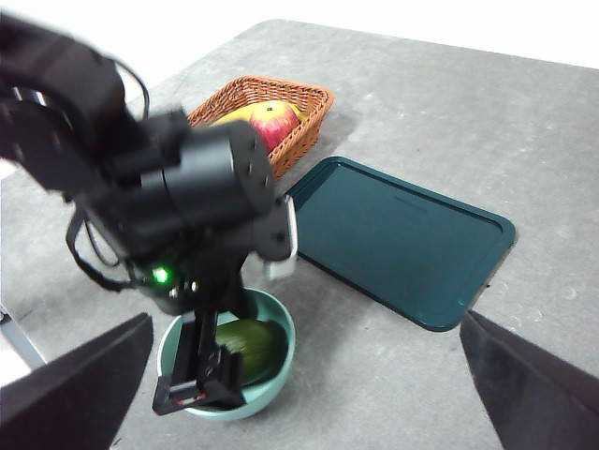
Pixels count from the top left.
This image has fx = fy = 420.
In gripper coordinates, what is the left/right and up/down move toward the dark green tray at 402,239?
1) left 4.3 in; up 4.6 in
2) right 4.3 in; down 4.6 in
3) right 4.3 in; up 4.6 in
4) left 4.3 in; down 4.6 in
2) right 4.3 in; down 4.6 in
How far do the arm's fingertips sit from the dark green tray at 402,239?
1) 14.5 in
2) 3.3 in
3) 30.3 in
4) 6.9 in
1) 14.5 in
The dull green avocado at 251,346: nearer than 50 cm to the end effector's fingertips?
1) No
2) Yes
2) Yes
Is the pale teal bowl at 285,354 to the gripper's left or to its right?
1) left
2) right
1) left
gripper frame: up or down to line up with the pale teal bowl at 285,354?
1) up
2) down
2) down
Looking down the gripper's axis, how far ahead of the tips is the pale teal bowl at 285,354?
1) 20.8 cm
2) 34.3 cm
1) 20.8 cm
